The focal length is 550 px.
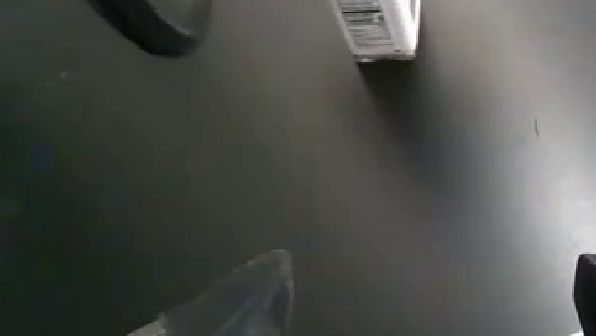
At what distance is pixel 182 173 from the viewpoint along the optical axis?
1.197 ft

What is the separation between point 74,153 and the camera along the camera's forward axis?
15.85 inches

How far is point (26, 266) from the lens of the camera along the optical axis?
14.97 inches

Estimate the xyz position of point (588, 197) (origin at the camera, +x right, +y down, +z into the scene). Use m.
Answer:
(0.153, 0.015, 0.268)

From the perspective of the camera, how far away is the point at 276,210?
1.087 feet

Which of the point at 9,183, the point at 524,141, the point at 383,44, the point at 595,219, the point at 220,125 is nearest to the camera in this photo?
the point at 595,219

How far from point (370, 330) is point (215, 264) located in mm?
102

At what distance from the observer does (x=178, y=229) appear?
350 mm

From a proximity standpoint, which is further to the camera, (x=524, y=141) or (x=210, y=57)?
(x=210, y=57)

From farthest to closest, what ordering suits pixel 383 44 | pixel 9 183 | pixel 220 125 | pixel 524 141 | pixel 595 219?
1. pixel 9 183
2. pixel 220 125
3. pixel 383 44
4. pixel 524 141
5. pixel 595 219

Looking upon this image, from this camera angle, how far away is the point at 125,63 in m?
0.42

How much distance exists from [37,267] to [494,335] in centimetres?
28.7

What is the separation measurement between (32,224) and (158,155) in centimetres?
9.7

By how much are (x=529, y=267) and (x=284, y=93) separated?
18.7 cm

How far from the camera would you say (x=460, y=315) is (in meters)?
0.27

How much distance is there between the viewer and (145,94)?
1.317 ft

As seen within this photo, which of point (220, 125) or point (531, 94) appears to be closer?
point (531, 94)

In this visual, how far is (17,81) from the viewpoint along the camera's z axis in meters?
0.45

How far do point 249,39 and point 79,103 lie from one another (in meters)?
0.13

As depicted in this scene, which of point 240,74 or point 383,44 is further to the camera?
point 240,74

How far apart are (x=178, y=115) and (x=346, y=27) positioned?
0.14 meters

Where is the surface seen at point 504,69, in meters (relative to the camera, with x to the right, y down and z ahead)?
(0.123, -0.059, 0.312)

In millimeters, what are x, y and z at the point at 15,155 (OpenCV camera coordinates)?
(-196, -8, 421)
